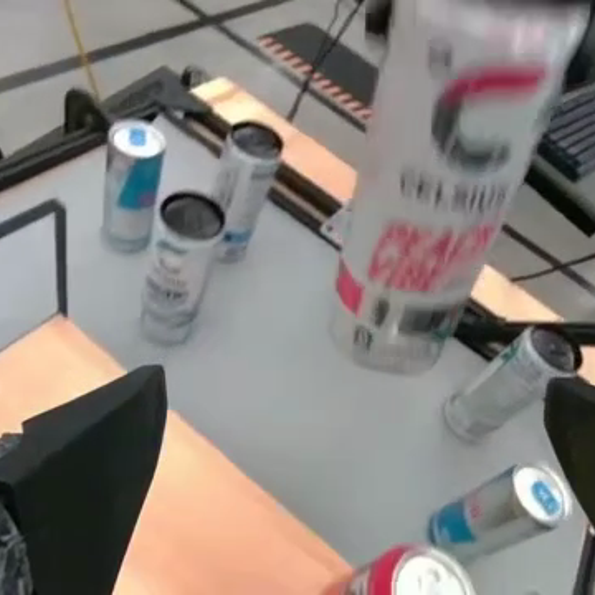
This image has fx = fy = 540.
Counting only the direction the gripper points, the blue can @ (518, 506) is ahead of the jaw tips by 23.3 centimeters.
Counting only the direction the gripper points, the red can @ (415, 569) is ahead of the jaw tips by 14.1 centimeters.
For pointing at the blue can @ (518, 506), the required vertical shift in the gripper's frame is down.
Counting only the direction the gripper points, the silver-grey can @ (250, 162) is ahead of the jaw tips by 43.3 centimeters.
